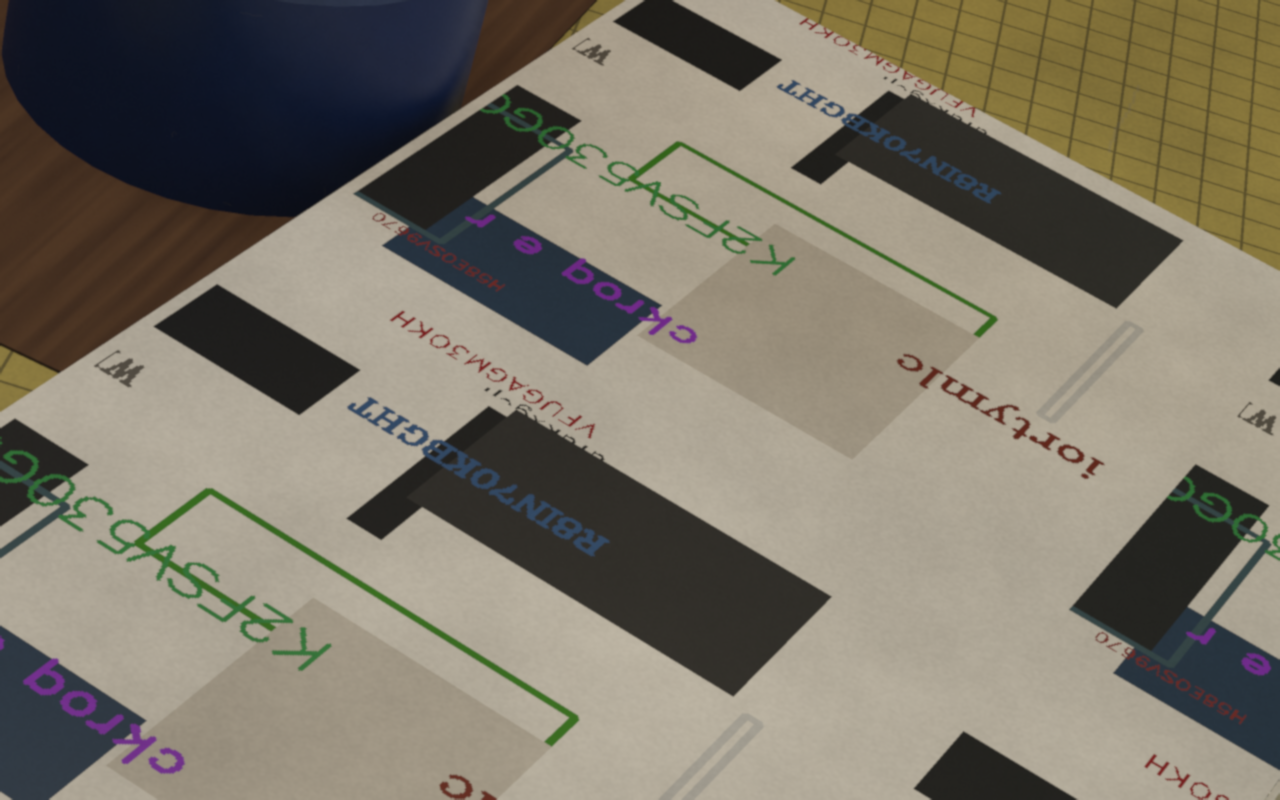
Estimate depth: the spot at pixel (1021, 630). Use m. Leave out the unit.
Answer:
0.466
Checking: how far is the spot at pixel (593, 441) from my camera right now? Use m. Leave out the unit.
Answer:
0.476
Of the spot at pixel (625, 94) and the spot at pixel (419, 569), is the latter farther from the camera?
Answer:
Nope.
How long would a straight line from the spot at pixel (457, 371) to the spot at pixel (1021, 630) be? Use m. Leave out the unit.
Answer:
0.089
What is the depth value of the spot at pixel (457, 371)? Use m. Leave out the unit.
Answer:
0.481
